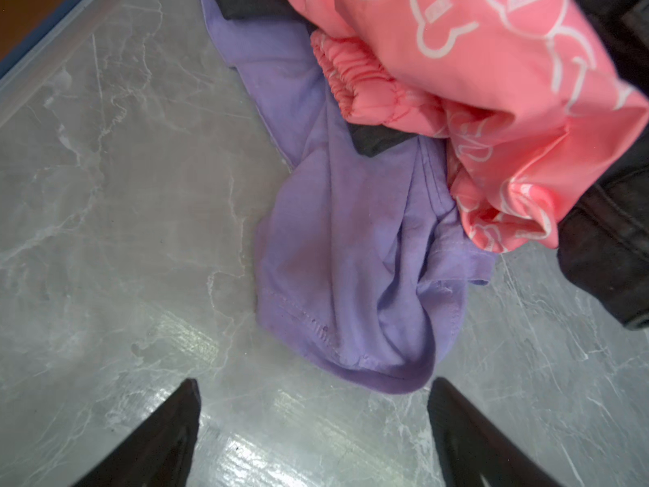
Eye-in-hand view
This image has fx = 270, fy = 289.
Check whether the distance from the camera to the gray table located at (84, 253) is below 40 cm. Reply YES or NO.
YES

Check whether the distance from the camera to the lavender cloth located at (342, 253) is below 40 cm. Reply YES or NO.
YES

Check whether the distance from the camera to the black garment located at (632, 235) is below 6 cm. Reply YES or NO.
NO

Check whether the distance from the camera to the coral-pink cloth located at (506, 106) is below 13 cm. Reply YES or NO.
YES

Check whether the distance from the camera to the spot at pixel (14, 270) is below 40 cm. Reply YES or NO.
YES

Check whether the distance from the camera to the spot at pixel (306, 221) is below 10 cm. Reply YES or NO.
NO

